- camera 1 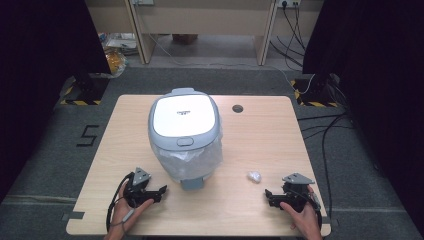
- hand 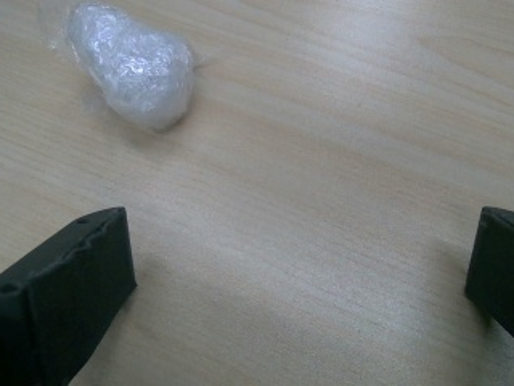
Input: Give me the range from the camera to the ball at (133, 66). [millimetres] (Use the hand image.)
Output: 110 millimetres.
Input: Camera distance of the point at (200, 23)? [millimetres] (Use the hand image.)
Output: 150 millimetres.
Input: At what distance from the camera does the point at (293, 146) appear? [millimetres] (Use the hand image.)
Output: 122 millimetres.
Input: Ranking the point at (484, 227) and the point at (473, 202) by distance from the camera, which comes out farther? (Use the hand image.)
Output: The point at (473, 202).
